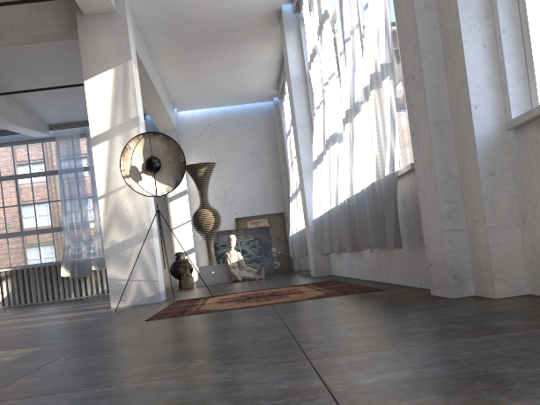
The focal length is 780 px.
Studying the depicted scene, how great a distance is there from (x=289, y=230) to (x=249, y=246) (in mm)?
983

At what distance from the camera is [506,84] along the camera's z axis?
12.8 ft

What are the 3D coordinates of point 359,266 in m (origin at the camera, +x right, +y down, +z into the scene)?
(0.97, 0.70, 8.40)

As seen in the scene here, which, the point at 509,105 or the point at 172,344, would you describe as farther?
the point at 509,105

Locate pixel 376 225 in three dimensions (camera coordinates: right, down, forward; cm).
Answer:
(77, 17, 564)

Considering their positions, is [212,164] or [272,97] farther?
[272,97]

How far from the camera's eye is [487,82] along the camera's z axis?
13.0ft

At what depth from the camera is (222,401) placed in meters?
1.94

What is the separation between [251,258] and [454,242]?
13.7 metres

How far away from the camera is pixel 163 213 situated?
18128 millimetres

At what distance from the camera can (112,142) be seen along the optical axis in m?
9.28

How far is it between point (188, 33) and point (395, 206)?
298 inches

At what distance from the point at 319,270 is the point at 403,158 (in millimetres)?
5340

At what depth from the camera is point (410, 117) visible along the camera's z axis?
4.74 meters

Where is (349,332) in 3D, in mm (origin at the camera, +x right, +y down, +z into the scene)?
(328, 535, 3193)

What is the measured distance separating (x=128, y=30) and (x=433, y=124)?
19.4 feet

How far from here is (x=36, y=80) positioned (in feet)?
45.8

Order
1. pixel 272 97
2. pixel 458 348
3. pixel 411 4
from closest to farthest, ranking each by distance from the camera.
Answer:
1. pixel 458 348
2. pixel 411 4
3. pixel 272 97

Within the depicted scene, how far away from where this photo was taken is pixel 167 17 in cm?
1139

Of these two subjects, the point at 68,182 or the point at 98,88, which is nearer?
the point at 98,88

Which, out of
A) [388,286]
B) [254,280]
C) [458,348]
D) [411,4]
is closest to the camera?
[458,348]

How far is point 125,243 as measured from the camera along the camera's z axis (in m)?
9.20

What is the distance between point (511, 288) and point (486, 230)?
314mm
